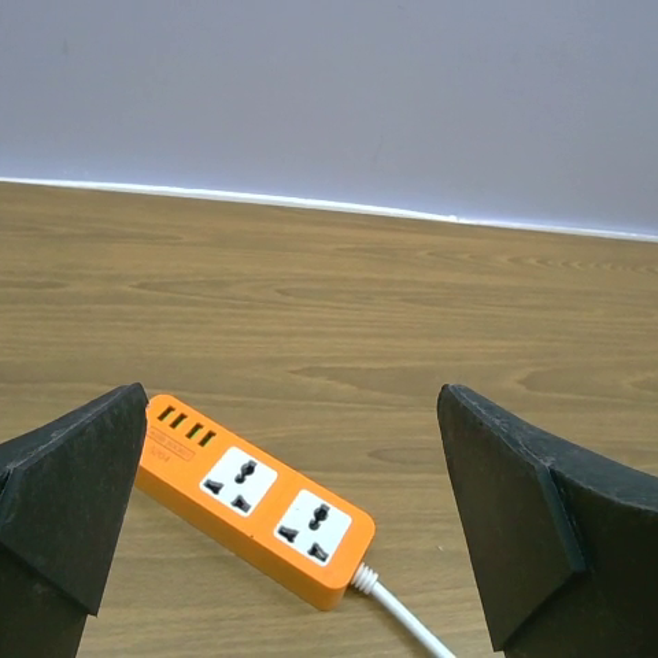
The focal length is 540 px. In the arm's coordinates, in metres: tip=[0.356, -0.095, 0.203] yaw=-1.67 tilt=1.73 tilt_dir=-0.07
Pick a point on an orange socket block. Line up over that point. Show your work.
Orange socket block: pixel (292, 528)
Spot straight below the gripper: (245, 641)
Offset right in the picture ≈ 0.019 m
Offset up in the picture ≈ 0.046 m
Picture right, in the arm's axes = (cos(yaw), sin(yaw)) = (cos(-1.67), sin(-1.67)) = (-0.099, -0.995)
Picture up, in the arm's axes = (-sin(yaw), cos(yaw)) = (0.995, -0.099)
Move = offset right × picture right + offset up × picture up = 0.019 × (-0.099, -0.995) + 0.046 × (0.995, -0.099) = (0.044, -0.023) m
Goal = tip + move = (0.356, -0.095) + (0.044, -0.023) = (0.400, -0.118) m
Distance to move = √(0.044² + (-0.023)²) = 0.050 m
Lined up already (within 0.02 m)? 0.050 ≥ 0.02, so no
